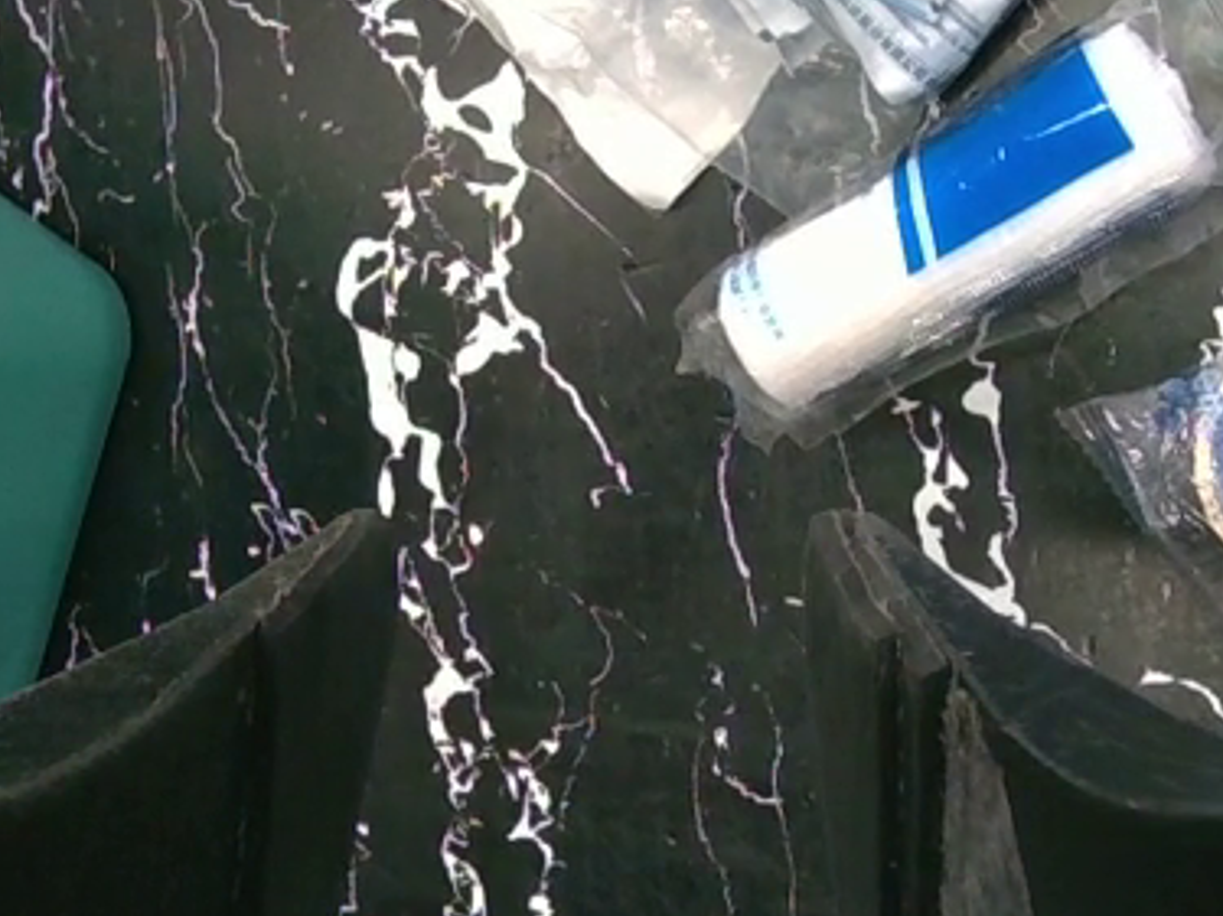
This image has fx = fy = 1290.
I'd like to know the width of the bandage roll at pixel [1090, 148]. Give it in centimeters.
-> 3 centimetres
How long is the bandage roll at pixel [1090, 148] physically?
A. 8 centimetres
B. 13 centimetres
C. 5 centimetres
-> A. 8 centimetres
Depth estimate for the bandage roll at pixel [1090, 148], please.
A. 39 centimetres
B. 20 centimetres
C. 76 centimetres
-> B. 20 centimetres
